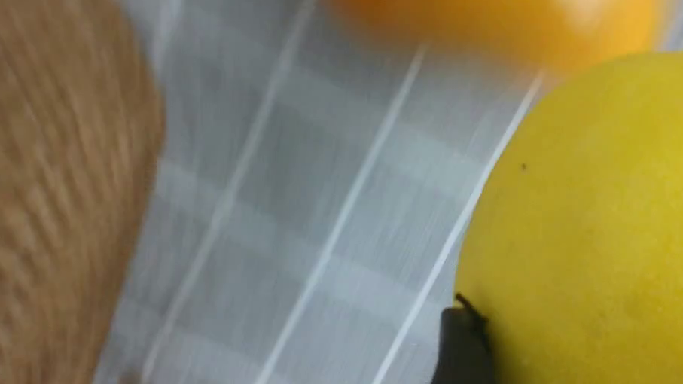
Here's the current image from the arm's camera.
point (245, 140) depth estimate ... 24.1 cm.
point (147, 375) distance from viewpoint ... 26.3 cm.
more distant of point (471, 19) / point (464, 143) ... Point (464, 143).
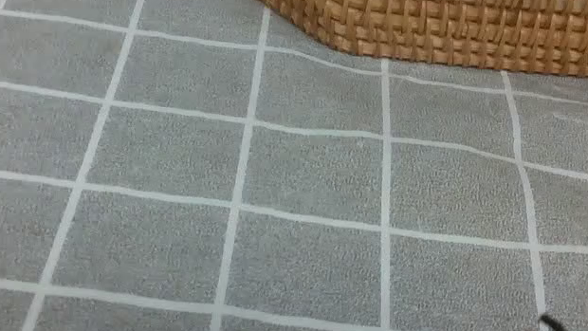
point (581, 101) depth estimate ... 33.2 cm.
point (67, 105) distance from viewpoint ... 29.0 cm.
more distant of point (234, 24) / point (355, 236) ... Point (234, 24).
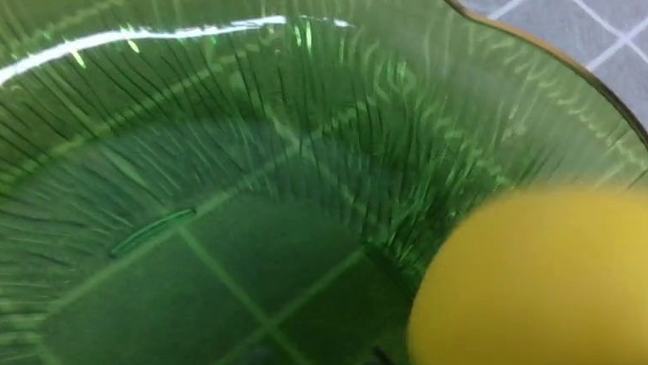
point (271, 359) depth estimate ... 21.2 cm.
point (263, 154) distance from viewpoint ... 24.8 cm.
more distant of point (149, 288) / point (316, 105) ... Point (316, 105).
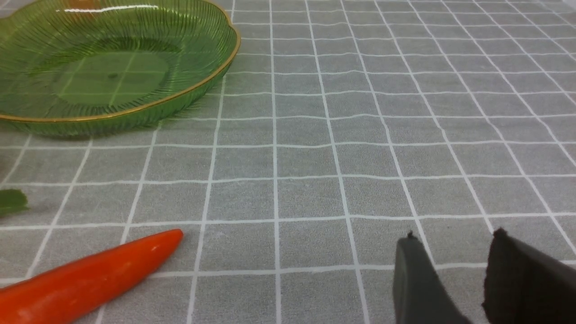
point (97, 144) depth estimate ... 32.2 cm.
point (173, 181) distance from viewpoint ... 29.5 cm.
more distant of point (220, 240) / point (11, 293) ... Point (220, 240).
